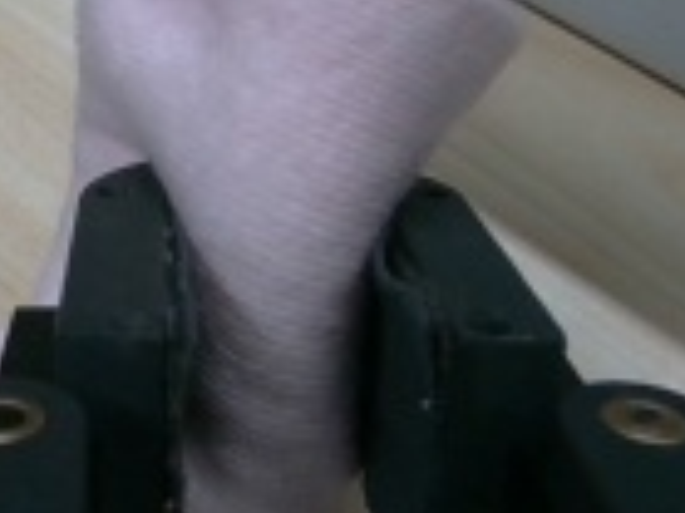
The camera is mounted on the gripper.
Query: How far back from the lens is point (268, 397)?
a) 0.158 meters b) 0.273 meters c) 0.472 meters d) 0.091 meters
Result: d
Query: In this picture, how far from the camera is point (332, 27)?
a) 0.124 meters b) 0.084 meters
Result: b
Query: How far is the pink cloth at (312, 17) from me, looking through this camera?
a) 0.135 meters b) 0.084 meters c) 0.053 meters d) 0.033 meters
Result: b
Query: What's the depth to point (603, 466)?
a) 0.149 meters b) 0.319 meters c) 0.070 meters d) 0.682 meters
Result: c
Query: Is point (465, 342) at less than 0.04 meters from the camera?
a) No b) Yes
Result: a
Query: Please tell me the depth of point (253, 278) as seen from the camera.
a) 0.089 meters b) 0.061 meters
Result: a
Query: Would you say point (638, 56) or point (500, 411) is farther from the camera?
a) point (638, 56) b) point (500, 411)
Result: a
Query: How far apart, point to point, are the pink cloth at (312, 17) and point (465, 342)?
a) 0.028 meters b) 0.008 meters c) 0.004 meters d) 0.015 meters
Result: a
